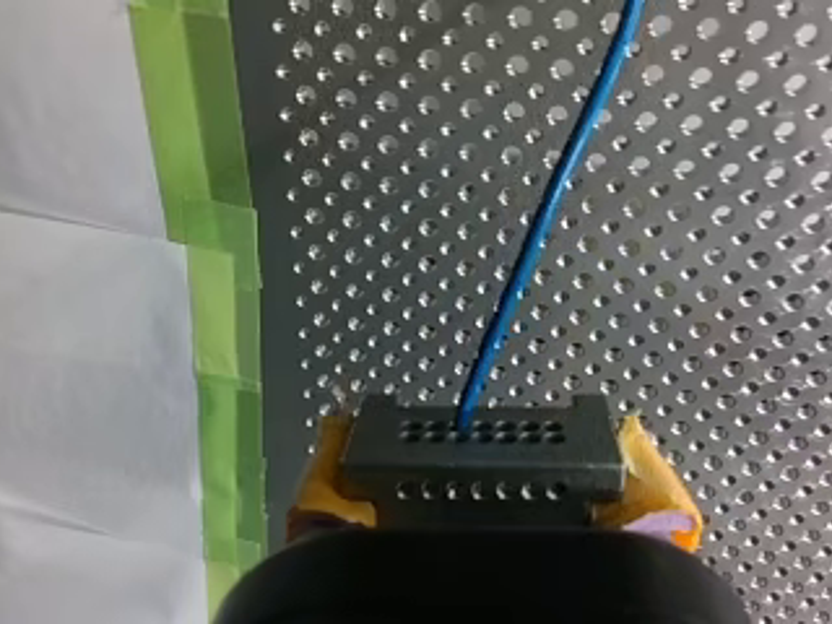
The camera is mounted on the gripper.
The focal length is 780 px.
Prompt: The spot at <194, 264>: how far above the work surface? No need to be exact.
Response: roughly 0.00m

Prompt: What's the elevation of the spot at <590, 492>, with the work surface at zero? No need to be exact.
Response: roughly 0.27m

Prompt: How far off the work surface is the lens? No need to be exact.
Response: roughly 0.36m

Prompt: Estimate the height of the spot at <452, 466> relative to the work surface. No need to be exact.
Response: roughly 0.28m

